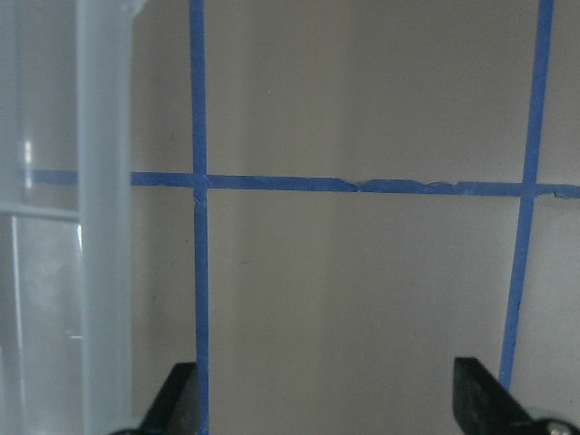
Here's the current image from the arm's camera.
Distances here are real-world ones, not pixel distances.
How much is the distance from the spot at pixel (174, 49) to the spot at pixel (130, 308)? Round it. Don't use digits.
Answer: Twenty centimetres.
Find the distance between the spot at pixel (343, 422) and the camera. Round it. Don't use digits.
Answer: Thirty-four centimetres.
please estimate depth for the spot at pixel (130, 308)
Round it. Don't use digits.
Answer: Thirty-three centimetres.
